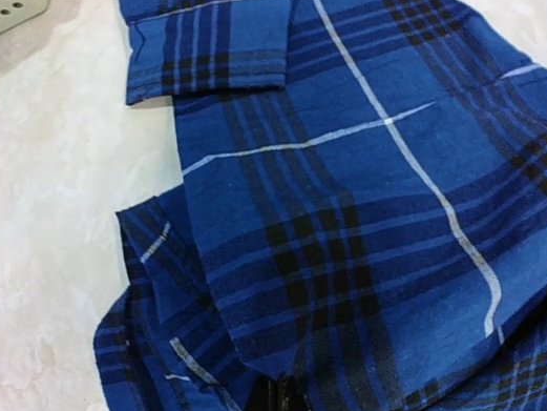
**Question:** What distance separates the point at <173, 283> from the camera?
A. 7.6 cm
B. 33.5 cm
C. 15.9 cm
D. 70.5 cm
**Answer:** C

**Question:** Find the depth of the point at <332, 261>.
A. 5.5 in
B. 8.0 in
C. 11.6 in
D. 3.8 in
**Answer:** A

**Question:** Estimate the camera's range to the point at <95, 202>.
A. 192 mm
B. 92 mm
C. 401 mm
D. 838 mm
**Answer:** A

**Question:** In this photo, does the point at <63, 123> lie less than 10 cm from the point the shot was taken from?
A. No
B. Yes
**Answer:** A

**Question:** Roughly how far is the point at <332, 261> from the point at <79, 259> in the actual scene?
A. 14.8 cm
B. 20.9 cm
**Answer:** A

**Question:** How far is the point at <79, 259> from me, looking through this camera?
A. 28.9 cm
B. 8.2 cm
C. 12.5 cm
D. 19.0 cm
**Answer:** D

